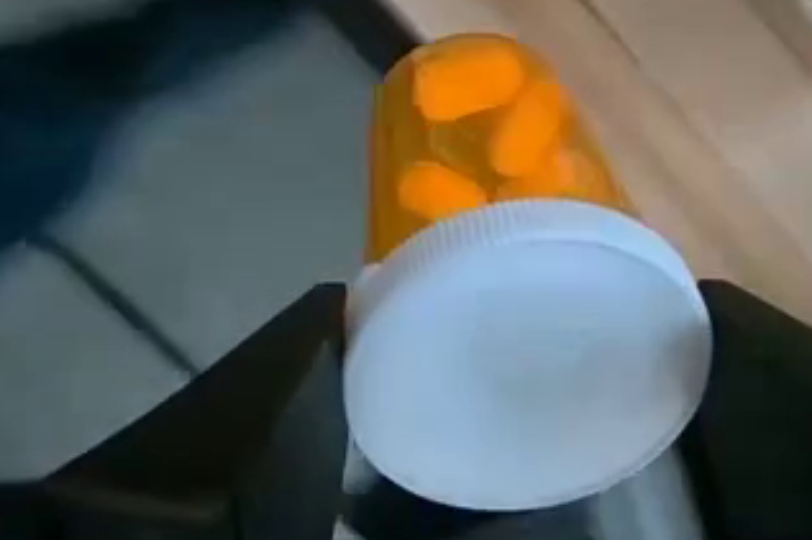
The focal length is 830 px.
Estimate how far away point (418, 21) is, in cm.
25.8
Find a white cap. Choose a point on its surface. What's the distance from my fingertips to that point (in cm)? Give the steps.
Where the fingertips would meet: at (533, 316), depth ≈ 10.9 cm
White cap: at (528, 346), depth ≈ 9.5 cm
Forward = object depth - fingertip depth = 9.5 - 10.9 = -1.4 cm
Right of the fingertips ≈ -0.2 cm
Down from the fingertips ≈ 0.1 cm
Total distance = sqrt(forward^2 + right^2 + down^2) = sqrt((-1.4)^2 + (-0.2)^2 + 0.1^2) = 1.4 cm
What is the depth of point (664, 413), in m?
0.10
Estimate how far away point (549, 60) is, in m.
0.25
